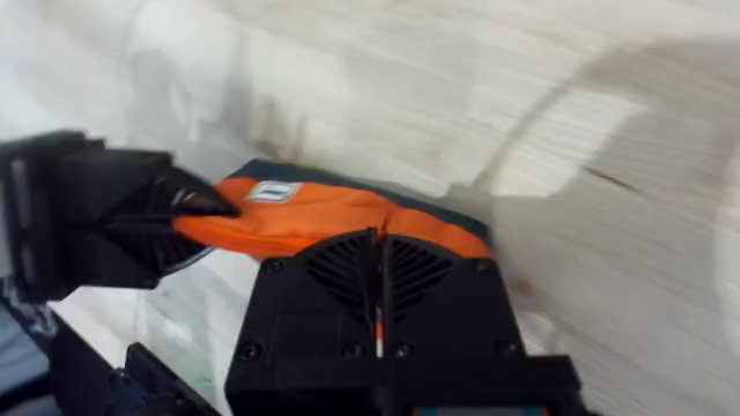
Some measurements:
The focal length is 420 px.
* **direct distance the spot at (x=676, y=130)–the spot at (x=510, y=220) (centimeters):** 10
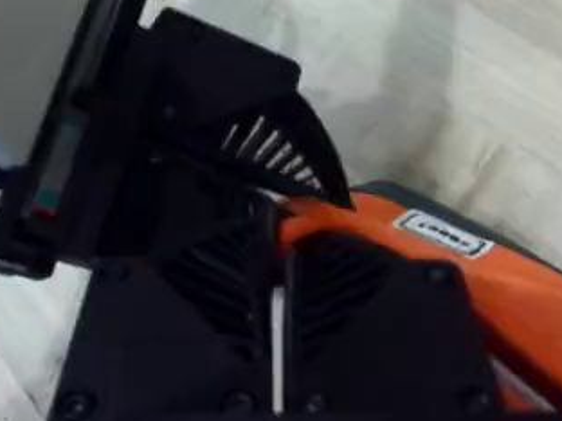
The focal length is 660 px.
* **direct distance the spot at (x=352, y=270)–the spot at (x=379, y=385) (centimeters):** 4
